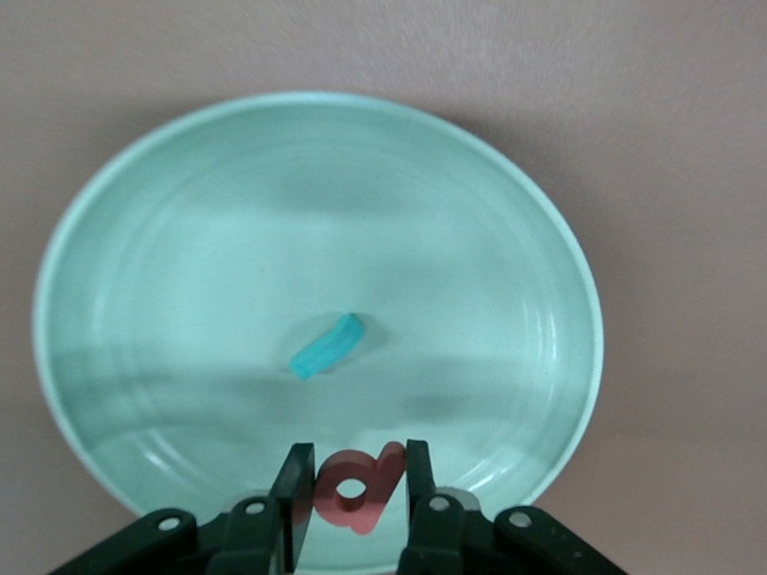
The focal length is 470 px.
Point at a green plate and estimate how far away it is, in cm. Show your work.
Position in the image: (261, 218)
Edge pixels: (35, 310), (597, 300)
Span in the image = √((597 − 35)² + (310 − 300)²) = 562 px
True span ≈ 18.6 cm
Depth = focal length × true span ÷ span in the image = 470 × 18.6 ÷ 562 = 15.6 cm
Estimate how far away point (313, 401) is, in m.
0.193
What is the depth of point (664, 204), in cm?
17.1
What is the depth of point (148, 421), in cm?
18.7
